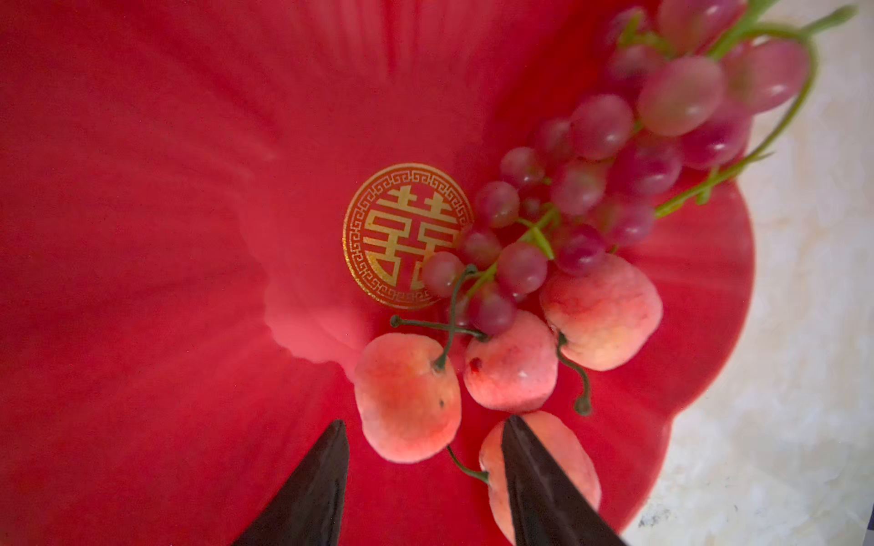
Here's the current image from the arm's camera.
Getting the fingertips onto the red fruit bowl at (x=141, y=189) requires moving 9cm left, 6cm up and 3cm forward.
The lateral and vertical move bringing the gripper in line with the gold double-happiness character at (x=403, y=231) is 1cm left and 4cm up.
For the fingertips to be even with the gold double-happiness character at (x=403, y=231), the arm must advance 6cm.
